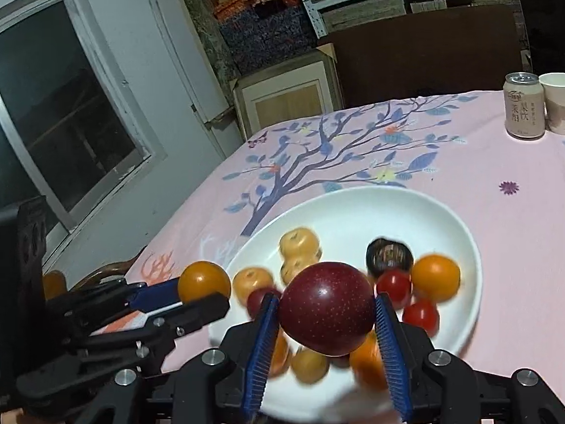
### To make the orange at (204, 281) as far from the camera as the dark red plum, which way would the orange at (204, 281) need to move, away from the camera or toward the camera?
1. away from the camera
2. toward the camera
2

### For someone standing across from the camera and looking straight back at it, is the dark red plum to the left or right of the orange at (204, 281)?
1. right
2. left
2

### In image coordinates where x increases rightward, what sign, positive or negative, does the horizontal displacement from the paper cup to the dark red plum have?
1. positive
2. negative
2

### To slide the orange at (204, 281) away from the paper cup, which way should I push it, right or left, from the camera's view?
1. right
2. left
2

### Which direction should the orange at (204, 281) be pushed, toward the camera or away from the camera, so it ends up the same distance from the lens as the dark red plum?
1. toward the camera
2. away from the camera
1

